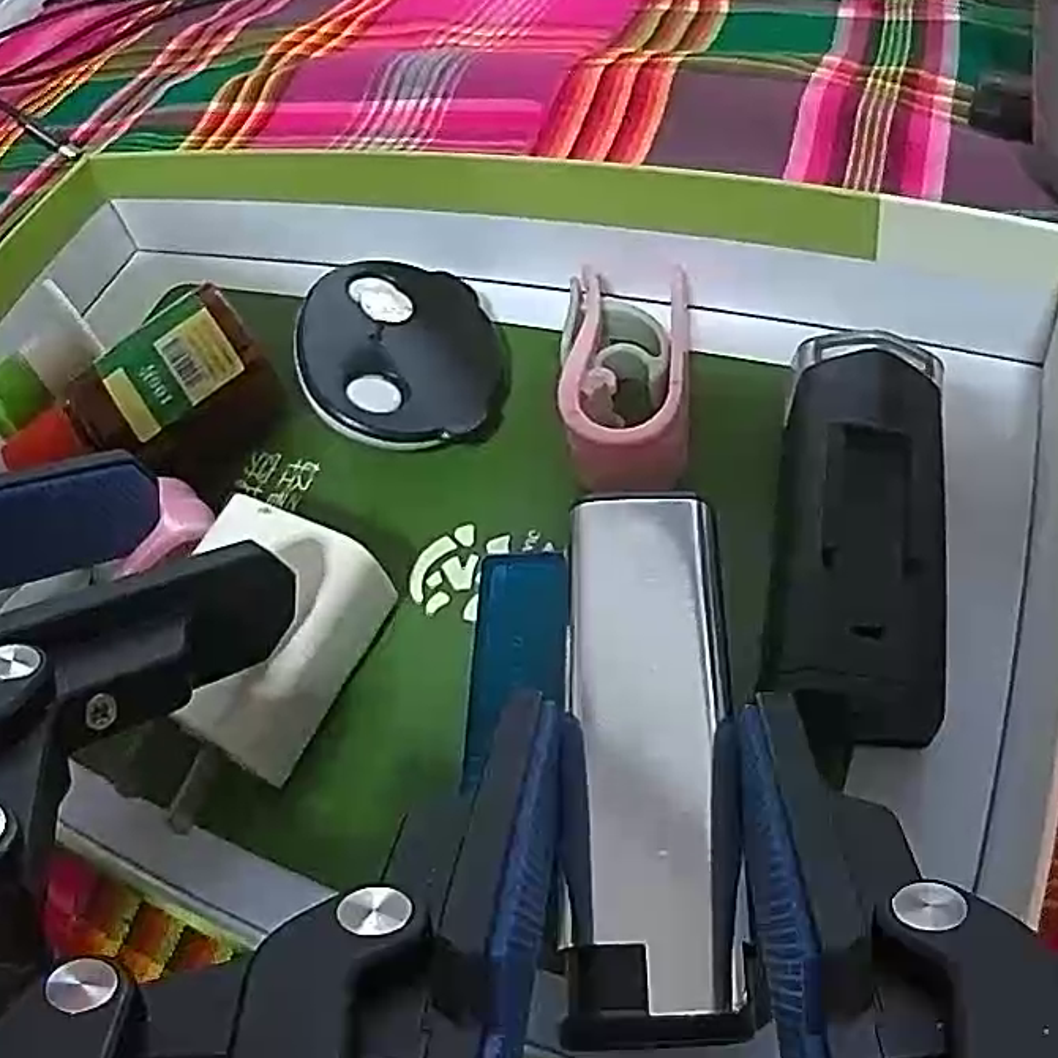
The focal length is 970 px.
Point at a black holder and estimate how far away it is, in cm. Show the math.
Pixel: (856, 558)
Endpoints: (776, 547), (944, 553)
Size in pixels = sqrt((944 - 776)^2 + (553 - 547)^2) = 168 px
True size: about 2.5 cm
Depth = focal length * true size / size in pixels = 970 * 2.5 / 168 = 14.4 cm
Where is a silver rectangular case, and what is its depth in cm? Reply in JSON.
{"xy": [651, 731], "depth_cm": 12.0}
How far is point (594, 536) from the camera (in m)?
0.138
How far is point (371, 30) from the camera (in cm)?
31.0
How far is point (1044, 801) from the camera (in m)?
0.100
